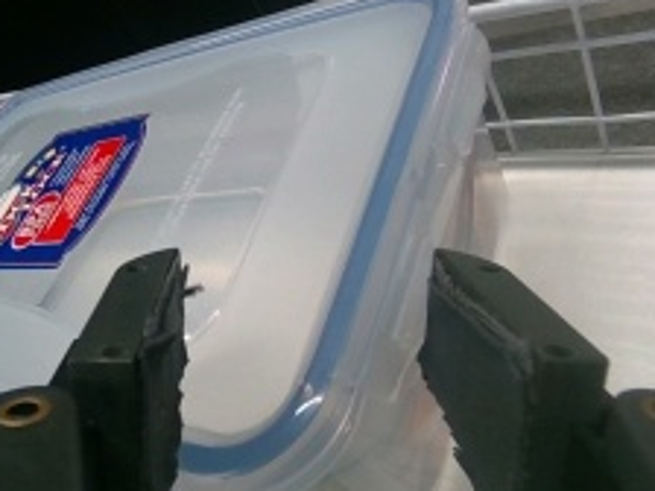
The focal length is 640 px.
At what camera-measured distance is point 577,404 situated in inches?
2.89

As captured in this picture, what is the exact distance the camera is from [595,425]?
0.074 m

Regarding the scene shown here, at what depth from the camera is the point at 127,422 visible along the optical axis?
0.225ft

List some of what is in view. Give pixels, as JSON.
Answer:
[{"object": "container", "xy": [264, 208]}]

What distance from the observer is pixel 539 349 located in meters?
0.074

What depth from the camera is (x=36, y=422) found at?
0.060m

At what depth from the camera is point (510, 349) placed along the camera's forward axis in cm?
7.7

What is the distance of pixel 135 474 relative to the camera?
7.0 cm

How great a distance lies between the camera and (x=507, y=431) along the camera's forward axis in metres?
0.078
